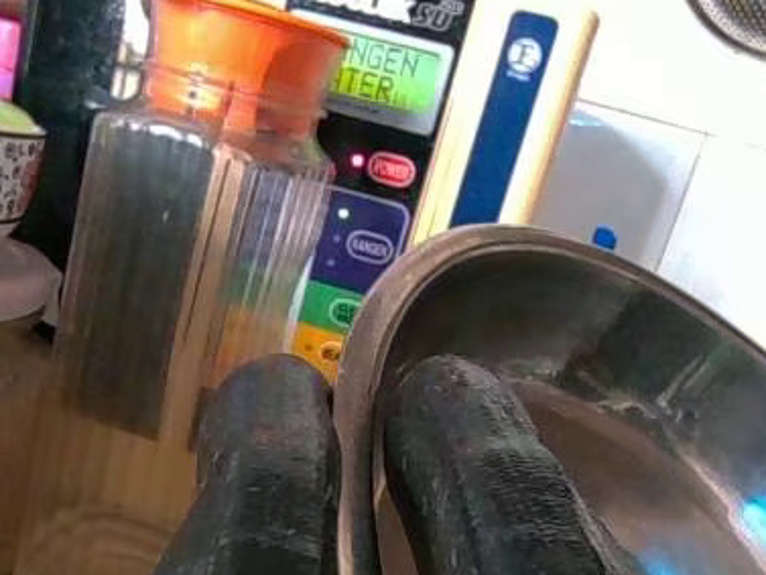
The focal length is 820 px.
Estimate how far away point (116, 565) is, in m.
0.316
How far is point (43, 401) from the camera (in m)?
0.297
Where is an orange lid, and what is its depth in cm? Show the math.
Position in the image: (267, 59)
Endpoints: (154, 40), (325, 84)
Span in pixels = √((325 − 154)² + (84 − 40)²) = 177 px
Actual span ≈ 5.9 cm
Depth = focal length × actual span ÷ span in pixels = 820 × 5.9 ÷ 177 = 27.3 cm
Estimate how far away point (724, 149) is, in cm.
48.4
